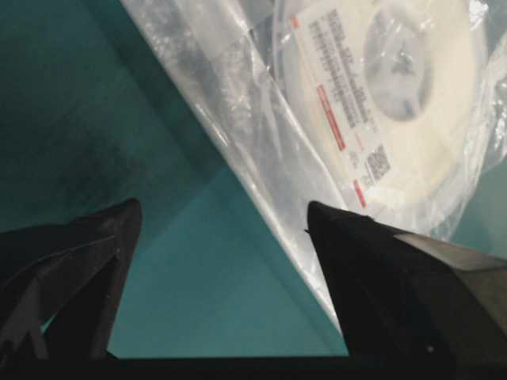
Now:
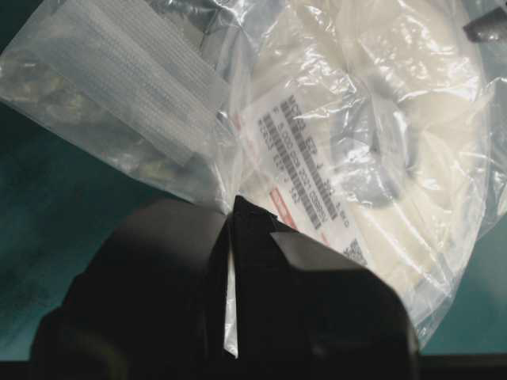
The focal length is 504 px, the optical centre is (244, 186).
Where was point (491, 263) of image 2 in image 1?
[491, 191]
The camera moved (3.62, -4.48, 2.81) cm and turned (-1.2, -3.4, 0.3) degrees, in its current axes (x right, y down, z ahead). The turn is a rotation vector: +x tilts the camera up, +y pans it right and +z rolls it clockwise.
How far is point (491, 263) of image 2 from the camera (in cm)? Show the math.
Match in image 1: (491, 191)
Lens distortion: small
With the camera's turn undone = (491, 191) rotated by (1.2, 3.4, -0.3) degrees = (529, 179)
Shift in y = 179 − 263 = -84 px
Pixels from centre = 179 − 186 = -7 px
Depth = (focal length × move down − pixels from centre × move ahead) / shift = (504 × (-4.48) − (-7) × 2.81) / (-84) = (-2257.92 − (-19.67)) / (-84) = -2238.25 / (-84) = 26.6 cm
